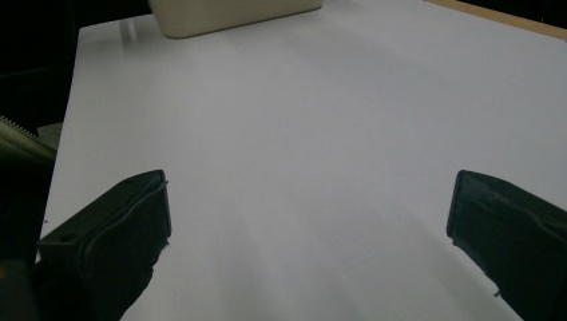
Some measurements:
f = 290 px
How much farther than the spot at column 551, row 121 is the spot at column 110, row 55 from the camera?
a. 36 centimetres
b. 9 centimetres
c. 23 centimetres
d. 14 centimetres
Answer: d.
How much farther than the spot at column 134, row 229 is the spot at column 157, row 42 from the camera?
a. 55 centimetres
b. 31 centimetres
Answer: b.
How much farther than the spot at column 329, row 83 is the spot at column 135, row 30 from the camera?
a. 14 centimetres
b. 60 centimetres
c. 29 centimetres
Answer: a.
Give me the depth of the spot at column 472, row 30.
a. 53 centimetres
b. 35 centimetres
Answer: b.
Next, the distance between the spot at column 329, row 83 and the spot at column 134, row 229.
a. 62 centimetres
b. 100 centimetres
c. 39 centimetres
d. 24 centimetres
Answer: d.
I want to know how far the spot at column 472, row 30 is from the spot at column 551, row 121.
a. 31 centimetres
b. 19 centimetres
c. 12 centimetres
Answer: b.
